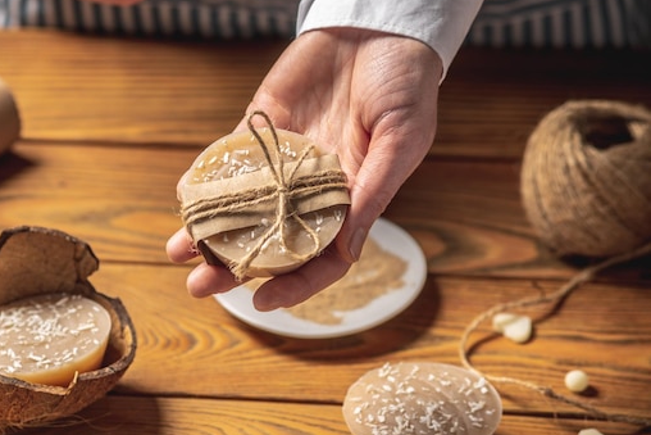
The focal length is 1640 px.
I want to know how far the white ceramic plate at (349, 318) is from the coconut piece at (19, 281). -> about 18.2 centimetres
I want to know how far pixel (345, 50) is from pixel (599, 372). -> about 21.9 centimetres
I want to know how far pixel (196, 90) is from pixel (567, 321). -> about 33.3 centimetres
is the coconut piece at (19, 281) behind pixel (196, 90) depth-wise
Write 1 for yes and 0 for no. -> 0
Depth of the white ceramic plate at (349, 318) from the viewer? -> about 90.0 centimetres
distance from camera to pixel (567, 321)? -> about 91.3 centimetres
